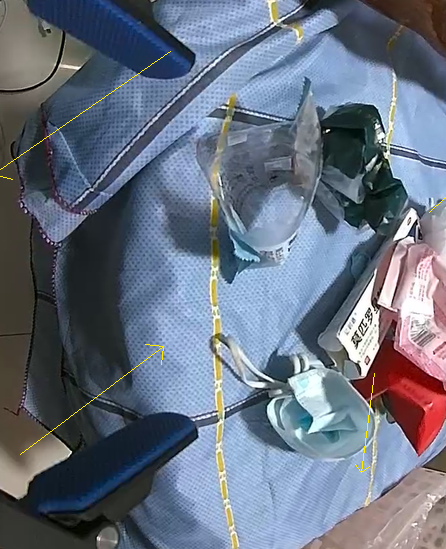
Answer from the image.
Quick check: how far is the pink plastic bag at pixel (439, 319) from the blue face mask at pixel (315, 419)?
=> 11.8 cm.
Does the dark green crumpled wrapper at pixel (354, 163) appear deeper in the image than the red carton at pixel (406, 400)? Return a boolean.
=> False
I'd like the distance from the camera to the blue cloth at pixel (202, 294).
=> 21.2 cm.
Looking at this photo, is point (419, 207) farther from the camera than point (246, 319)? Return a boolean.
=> True
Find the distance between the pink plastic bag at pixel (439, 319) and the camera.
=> 25.4 cm.
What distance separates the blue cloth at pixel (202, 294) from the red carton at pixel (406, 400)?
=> 16.3 cm.
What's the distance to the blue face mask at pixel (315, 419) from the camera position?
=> 21.6 cm.
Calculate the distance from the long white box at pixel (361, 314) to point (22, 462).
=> 60.2 cm.
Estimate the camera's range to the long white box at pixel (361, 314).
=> 24.3 cm.
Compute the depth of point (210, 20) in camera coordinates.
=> 17.3 cm.
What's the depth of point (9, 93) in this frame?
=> 48.6 cm.
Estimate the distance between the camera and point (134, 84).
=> 17.8 cm.
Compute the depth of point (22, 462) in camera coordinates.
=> 55.8 cm.
